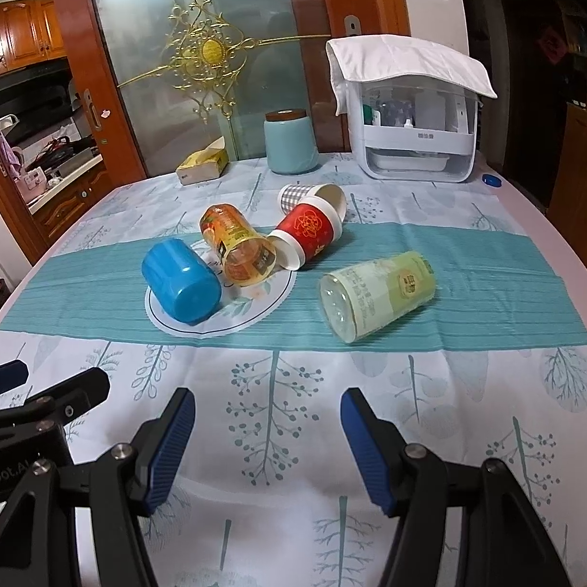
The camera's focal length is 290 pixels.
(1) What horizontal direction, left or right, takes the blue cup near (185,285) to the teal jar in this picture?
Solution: right
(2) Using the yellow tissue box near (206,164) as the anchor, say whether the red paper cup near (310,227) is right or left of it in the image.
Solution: right
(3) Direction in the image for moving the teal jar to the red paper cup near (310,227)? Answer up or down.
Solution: down
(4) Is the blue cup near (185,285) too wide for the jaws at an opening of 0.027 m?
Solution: yes
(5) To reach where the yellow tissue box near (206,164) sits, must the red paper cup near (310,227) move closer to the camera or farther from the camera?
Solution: farther
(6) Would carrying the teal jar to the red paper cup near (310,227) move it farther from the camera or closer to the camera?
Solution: closer
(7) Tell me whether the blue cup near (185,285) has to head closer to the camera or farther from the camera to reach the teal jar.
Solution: farther
